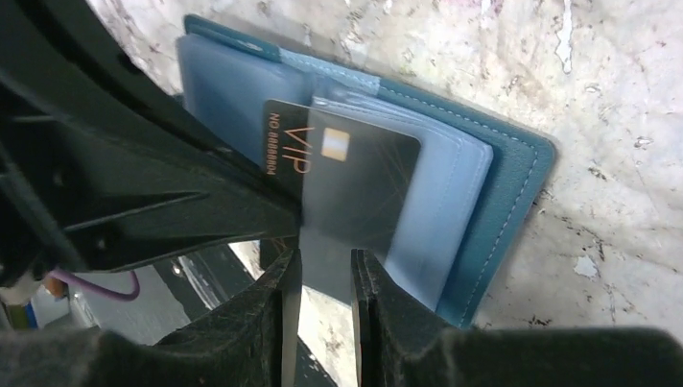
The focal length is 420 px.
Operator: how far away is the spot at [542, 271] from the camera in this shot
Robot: 12.3 centimetres.
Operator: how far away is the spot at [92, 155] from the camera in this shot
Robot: 13.7 centimetres.
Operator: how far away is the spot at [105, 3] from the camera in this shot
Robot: 29.3 centimetres.
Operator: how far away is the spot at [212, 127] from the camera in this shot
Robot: 17.9 centimetres.
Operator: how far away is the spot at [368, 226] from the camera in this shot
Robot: 15.3 centimetres.
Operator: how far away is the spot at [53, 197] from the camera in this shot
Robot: 13.5 centimetres.
